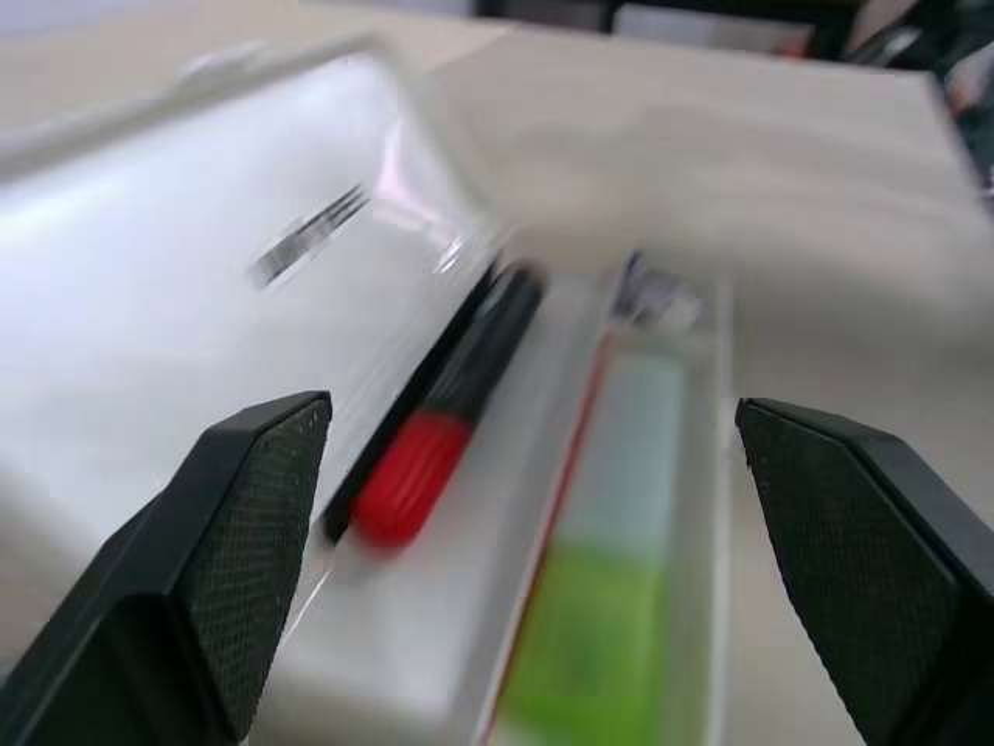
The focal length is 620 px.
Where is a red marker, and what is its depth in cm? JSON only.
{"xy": [392, 508], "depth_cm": 13.7}
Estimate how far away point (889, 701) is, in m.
0.07
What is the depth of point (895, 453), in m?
0.07
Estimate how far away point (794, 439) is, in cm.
8.4
